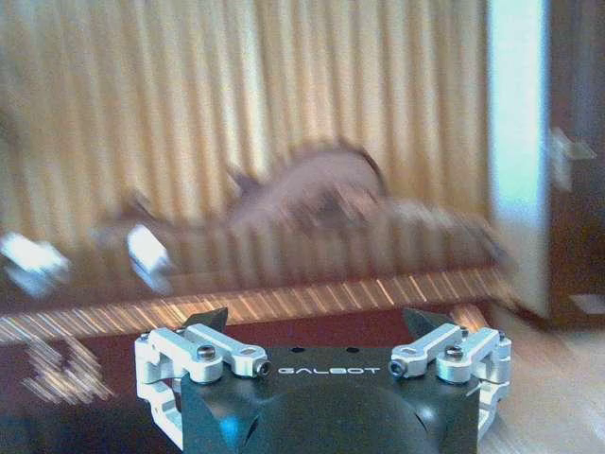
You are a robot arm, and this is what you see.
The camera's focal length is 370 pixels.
(1) Calculate the distance from the point at (335, 216) to the point at (16, 172). Report lengths in centimeters.
Solution: 202cm
(2) Calculate the distance from the point at (465, 78) to the point at (73, 175). Report lengths in centimeters.
Solution: 253cm
(3) Calculate the distance from the point at (84, 138) to the point at (477, 200). Report lengths in centimeters.
Solution: 253cm
